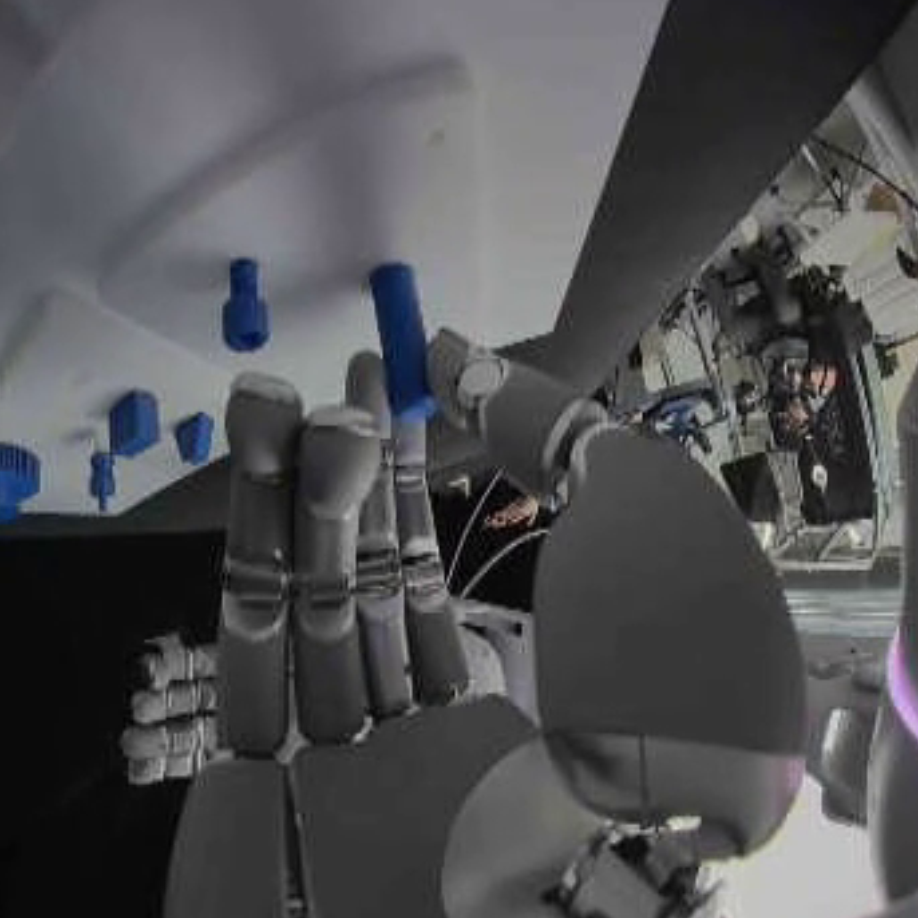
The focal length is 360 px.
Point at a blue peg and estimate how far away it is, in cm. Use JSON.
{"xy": [400, 341], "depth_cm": 10.5}
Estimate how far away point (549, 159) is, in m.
0.09
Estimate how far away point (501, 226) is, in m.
0.12
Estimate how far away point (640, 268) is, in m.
0.17
